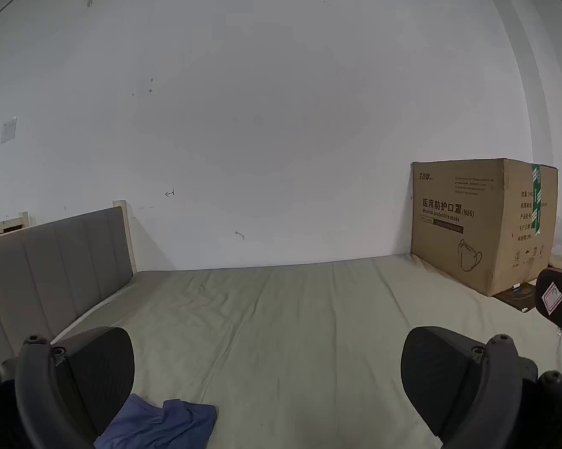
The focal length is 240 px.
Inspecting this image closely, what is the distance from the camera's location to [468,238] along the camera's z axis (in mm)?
785

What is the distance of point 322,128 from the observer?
1.073 metres

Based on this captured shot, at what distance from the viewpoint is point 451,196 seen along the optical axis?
34.62 inches

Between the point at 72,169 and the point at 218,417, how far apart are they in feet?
4.629

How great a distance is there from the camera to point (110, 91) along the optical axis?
37.02 inches

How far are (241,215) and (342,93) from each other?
77.5 cm

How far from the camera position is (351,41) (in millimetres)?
973

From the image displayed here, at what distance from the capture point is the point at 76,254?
2.153 feet

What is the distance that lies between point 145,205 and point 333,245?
961 millimetres

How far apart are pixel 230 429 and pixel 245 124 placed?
43.43 inches

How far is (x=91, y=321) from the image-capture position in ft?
1.989

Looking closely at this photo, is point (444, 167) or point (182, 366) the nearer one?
point (182, 366)

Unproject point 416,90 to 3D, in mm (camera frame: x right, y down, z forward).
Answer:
(747, -717, 1046)

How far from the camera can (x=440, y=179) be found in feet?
3.109

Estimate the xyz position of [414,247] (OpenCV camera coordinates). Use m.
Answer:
(0.733, 0.127, 1.196)

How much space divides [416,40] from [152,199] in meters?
1.691

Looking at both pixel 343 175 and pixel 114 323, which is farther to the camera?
pixel 343 175

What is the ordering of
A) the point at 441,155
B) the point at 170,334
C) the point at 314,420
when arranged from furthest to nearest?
the point at 441,155, the point at 170,334, the point at 314,420

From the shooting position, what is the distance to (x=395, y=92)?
104.8 centimetres

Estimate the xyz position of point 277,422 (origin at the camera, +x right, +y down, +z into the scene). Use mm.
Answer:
(-1, 359, 343)

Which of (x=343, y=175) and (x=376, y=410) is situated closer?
(x=376, y=410)

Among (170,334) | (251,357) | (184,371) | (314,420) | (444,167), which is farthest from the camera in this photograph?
(444,167)

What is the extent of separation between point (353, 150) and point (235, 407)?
110.7 cm
